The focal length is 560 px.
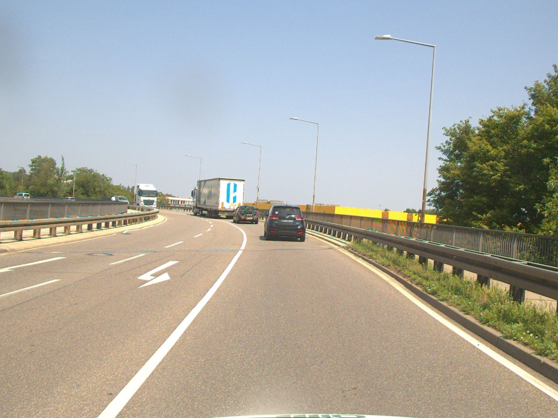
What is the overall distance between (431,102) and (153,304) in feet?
62.1

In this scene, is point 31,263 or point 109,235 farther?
point 109,235

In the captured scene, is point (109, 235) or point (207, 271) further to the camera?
point (109, 235)

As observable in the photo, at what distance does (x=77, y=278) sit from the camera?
460 inches

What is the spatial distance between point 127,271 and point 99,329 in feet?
20.6

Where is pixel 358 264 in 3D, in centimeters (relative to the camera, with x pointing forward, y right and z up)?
(1561, 220, -148)

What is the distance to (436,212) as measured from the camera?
1030 inches

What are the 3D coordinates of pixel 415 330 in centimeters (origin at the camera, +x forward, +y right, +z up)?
(719, 176, -149)

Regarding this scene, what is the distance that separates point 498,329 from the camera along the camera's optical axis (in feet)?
22.0

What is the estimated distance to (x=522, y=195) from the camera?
20.8 m

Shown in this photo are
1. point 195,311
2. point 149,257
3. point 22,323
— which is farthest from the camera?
point 149,257

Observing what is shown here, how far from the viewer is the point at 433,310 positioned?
28.2ft

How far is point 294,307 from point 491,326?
118 inches

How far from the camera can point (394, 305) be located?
901 cm

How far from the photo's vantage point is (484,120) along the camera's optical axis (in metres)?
23.3

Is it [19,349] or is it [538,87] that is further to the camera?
[538,87]

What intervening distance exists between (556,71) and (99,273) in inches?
713

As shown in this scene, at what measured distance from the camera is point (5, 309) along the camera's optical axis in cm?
813

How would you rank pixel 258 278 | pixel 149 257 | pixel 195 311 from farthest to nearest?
pixel 149 257, pixel 258 278, pixel 195 311

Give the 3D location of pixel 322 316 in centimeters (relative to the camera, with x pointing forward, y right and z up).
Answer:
(802, 61, -146)

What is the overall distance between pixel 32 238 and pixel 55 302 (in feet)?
41.2

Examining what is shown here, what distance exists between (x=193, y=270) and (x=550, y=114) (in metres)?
13.8

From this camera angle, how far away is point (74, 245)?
19.6 metres
